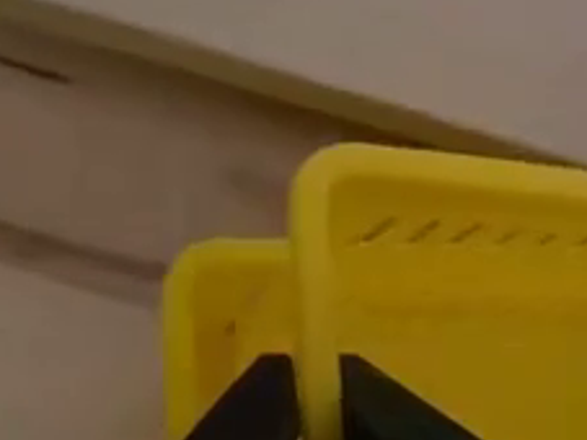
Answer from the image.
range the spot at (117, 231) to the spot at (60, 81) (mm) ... 39
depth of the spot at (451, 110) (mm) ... 184
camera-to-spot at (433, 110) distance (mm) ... 182
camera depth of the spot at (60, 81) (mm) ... 199
